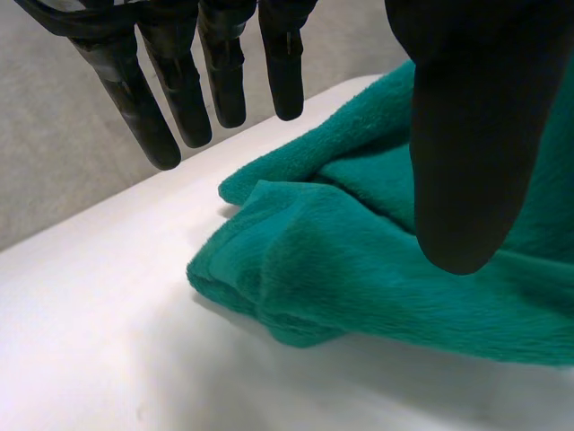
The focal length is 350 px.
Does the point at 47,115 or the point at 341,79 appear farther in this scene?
the point at 341,79

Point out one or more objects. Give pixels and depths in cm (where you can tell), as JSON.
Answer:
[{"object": "towel", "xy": [359, 260]}, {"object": "table", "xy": [91, 351], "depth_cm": 29.0}]

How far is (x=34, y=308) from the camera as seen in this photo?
376 mm

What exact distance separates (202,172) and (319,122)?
9.32 inches

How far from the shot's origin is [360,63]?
98.5cm

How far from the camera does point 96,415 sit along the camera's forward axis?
0.750 ft

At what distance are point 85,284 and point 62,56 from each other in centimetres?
40.4

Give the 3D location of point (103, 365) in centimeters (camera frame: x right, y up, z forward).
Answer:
(-14.3, -11.5, 27.2)

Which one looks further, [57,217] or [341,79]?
[341,79]

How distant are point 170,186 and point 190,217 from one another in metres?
0.169

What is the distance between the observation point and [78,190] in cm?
62.2

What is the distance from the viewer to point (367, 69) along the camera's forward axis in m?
1.006

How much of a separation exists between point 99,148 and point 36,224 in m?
0.166

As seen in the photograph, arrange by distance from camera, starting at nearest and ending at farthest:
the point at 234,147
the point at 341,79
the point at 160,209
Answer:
the point at 160,209 → the point at 234,147 → the point at 341,79

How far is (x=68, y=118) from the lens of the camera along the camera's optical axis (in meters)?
0.590

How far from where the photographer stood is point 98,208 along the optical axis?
618mm

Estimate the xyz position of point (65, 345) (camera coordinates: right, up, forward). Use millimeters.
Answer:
(-194, -111, 304)

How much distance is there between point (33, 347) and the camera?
31.1 cm
